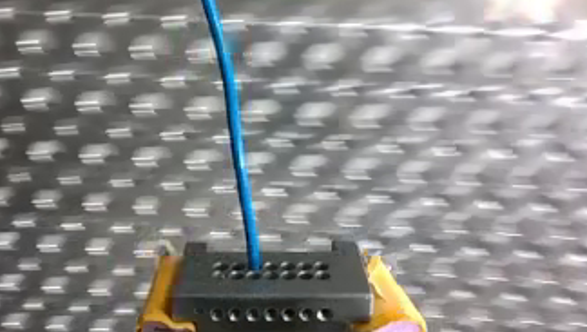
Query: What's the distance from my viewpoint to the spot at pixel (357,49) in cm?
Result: ~18.9 cm.
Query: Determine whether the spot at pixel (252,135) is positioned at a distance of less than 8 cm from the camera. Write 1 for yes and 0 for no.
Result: 0
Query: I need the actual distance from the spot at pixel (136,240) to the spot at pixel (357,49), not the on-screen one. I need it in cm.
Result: ~11.3 cm.
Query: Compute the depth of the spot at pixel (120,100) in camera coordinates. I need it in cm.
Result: ~19.6 cm.
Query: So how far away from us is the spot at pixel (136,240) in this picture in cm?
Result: ~21.6 cm.
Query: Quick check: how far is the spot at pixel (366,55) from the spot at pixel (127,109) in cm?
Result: ~8.7 cm.
